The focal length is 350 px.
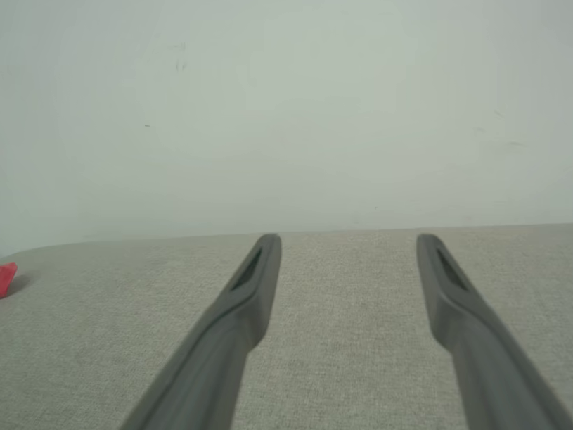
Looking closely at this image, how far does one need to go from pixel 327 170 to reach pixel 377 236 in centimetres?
21.5

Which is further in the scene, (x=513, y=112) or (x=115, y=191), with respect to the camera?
(x=115, y=191)

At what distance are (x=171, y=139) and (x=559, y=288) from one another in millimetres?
665

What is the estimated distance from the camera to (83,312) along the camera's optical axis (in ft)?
1.33

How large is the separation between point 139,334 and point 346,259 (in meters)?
0.22

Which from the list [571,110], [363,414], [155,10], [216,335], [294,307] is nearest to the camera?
[216,335]

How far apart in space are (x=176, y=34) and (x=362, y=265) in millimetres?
508

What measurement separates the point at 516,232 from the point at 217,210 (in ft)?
1.79

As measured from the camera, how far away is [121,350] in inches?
13.05

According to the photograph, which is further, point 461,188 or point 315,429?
point 461,188

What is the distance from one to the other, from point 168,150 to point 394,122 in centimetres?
43.3

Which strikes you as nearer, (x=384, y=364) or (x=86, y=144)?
(x=384, y=364)

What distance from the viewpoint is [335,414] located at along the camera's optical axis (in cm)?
22.2

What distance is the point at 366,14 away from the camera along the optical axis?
0.51 metres

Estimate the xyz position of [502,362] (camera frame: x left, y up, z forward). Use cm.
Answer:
(-4.1, -2.8, 5.9)

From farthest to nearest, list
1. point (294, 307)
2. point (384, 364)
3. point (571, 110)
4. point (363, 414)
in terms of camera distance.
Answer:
1. point (571, 110)
2. point (294, 307)
3. point (384, 364)
4. point (363, 414)

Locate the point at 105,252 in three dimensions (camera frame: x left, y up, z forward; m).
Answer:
(0.277, -0.059, 0.583)

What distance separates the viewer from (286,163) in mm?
645

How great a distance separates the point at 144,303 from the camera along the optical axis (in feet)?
1.30

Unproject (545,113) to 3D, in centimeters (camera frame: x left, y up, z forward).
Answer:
(-40.0, 16.0, 47.4)

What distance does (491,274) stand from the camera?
31.7 centimetres

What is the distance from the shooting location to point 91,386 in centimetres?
29.9

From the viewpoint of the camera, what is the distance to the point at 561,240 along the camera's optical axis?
351mm
